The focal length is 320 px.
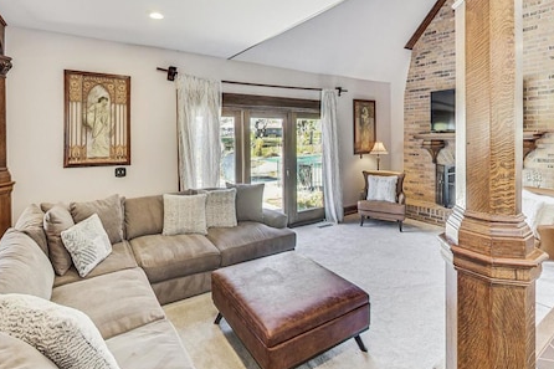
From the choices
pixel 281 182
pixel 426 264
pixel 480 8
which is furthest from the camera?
pixel 281 182

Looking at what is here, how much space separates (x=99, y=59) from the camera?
3.41 metres

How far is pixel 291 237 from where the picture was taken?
144 inches

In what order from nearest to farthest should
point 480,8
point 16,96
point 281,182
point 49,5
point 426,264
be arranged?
point 480,8
point 49,5
point 16,96
point 426,264
point 281,182

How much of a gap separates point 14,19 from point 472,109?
3.81 meters

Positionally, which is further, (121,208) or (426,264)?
(426,264)

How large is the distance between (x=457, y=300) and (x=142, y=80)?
373 centimetres

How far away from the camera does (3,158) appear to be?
291 centimetres

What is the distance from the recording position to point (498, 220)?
141 cm

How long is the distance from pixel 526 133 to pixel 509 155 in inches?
157

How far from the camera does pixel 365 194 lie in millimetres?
5757

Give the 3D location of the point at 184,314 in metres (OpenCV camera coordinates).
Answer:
(-0.78, 1.07, 2.64)

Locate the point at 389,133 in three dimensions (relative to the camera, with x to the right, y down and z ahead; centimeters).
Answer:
(215, -103, 647)

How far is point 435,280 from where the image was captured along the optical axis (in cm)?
348

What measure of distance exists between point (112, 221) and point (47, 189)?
1.01 metres

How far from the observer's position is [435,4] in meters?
5.35

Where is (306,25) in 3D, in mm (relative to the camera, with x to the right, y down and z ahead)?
(370, -2180, 4291)

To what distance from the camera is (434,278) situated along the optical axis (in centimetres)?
350

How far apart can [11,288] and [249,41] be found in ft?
10.5

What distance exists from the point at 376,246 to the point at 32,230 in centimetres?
390

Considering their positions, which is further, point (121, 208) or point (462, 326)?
point (121, 208)

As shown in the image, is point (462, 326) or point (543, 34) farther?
point (543, 34)

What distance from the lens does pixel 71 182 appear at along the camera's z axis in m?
3.39
